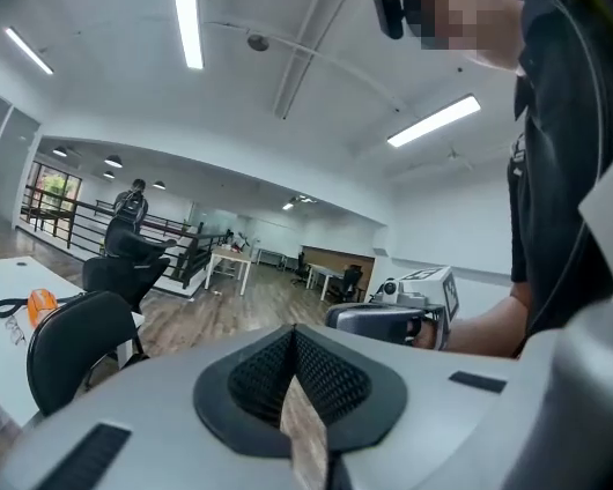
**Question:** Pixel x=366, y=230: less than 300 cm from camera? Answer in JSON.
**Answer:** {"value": false}

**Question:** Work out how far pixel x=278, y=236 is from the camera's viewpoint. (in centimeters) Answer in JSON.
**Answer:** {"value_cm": 616.6}

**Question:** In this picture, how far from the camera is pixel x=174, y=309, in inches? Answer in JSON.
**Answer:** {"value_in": 74.8}

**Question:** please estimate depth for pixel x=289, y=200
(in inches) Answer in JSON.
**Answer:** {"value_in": 236.8}

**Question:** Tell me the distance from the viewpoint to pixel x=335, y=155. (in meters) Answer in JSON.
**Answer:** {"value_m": 3.180}

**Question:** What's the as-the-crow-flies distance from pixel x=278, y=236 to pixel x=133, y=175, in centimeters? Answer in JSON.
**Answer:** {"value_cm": 609.6}

